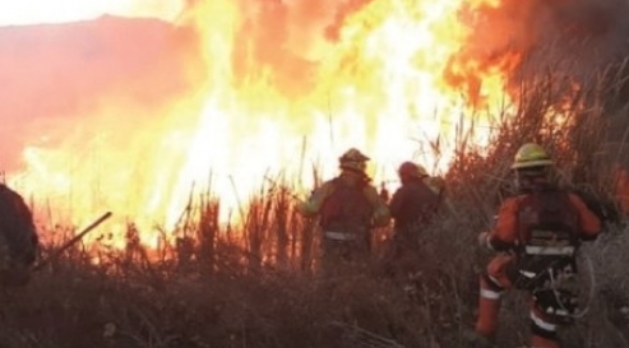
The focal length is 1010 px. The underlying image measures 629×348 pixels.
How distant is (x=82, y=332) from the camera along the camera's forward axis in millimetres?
5052

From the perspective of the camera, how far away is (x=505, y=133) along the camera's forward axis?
28.9 feet

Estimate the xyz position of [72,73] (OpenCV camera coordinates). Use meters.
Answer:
(-5.10, -2.12, 21.19)

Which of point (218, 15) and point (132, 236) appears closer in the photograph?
point (132, 236)

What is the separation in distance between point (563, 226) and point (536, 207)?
18 cm

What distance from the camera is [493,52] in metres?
12.1

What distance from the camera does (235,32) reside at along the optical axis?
1333 centimetres

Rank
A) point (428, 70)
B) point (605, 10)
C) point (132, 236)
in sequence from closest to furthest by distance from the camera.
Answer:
1. point (132, 236)
2. point (428, 70)
3. point (605, 10)

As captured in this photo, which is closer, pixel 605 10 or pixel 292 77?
pixel 292 77

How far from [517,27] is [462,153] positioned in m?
4.16

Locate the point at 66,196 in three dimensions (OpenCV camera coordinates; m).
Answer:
(-2.39, 0.22, 9.72)

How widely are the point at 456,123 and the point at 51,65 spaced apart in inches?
564

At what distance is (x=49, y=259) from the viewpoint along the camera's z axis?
558 centimetres

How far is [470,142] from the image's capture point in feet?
30.5

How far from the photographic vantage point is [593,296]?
5.31 meters

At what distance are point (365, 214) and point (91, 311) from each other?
3533 millimetres

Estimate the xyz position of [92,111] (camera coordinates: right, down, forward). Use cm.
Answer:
(-390, -110, 1771)

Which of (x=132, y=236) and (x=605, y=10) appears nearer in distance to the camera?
(x=132, y=236)

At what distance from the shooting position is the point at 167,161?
495 inches

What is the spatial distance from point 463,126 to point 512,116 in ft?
2.39

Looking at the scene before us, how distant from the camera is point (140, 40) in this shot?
66.2ft

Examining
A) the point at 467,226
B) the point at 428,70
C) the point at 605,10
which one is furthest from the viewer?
the point at 605,10

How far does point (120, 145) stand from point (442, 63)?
463 centimetres
